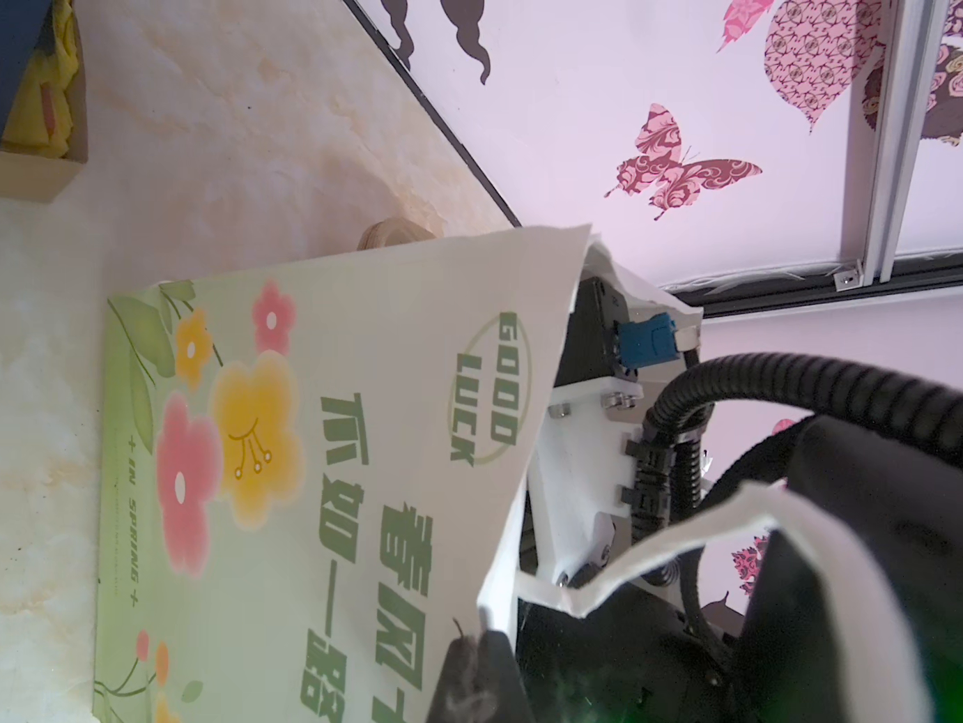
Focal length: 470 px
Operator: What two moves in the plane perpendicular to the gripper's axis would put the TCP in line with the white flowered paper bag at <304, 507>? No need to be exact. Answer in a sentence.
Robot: Correction is 5 centimetres left and 0 centimetres up.
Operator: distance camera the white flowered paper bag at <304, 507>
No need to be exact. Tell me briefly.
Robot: About 14 centimetres from the camera.
